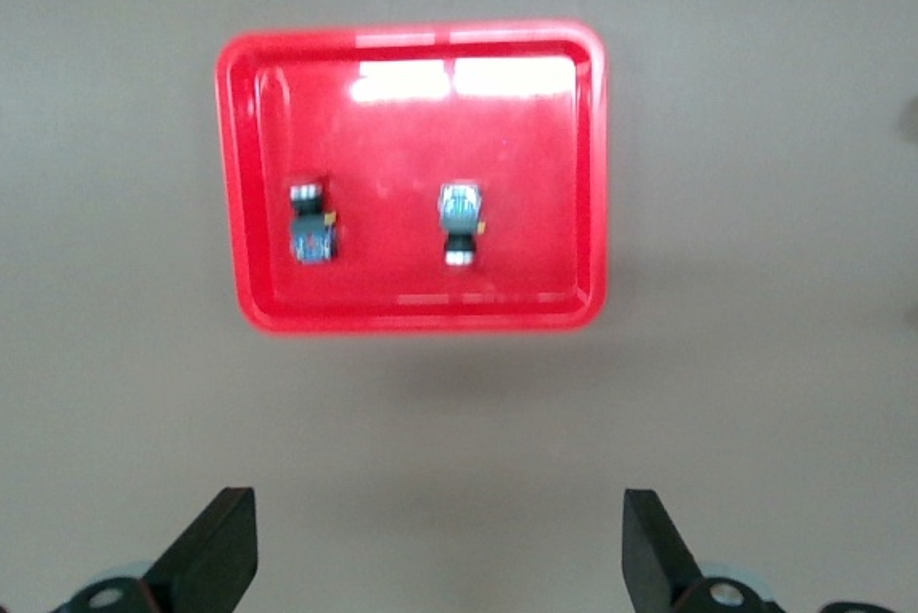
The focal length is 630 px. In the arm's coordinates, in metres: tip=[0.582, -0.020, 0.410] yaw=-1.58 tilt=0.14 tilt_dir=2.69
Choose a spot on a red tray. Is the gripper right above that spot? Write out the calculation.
Red tray: at (391, 111)
Going straight down, the gripper lands at: (496, 239)
Error right in the picture ≈ -0.092 m
Error up in the picture ≈ 0.116 m
Picture right, in the arm's axes = (cos(yaw), sin(yaw)) = (cos(-1.58), sin(-1.58)) = (-0.009, -1.000)
Picture up, in the arm's axes = (-sin(yaw), cos(yaw)) = (1.000, -0.009)
Move = error right * picture right + error up * picture up = -0.092 * (-0.009, -1.000) + 0.116 * (1.000, -0.009) = (0.117, 0.091) m
New position = tip + move = (0.582, -0.020) + (0.117, 0.091) = (0.699, 0.071) m
Distance to move = sqrt(0.117^2 + 0.091^2) = 0.148 m
Lined up (within 0.02 m)? 0.148 >= 0.02, so no
